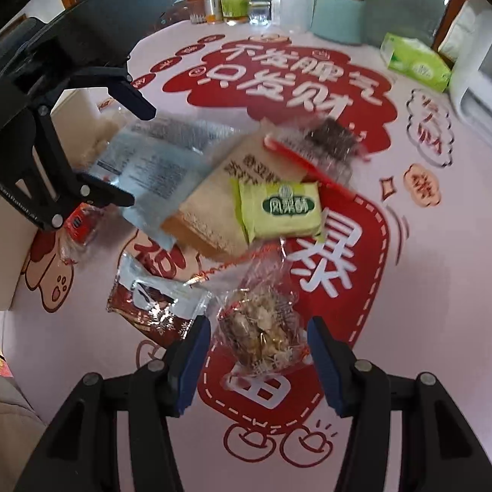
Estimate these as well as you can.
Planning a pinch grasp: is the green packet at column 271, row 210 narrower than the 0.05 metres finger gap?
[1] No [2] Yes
[2] Yes
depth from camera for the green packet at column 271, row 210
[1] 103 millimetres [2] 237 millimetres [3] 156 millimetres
[3] 156 millimetres
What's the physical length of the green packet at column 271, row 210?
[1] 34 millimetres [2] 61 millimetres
[2] 61 millimetres
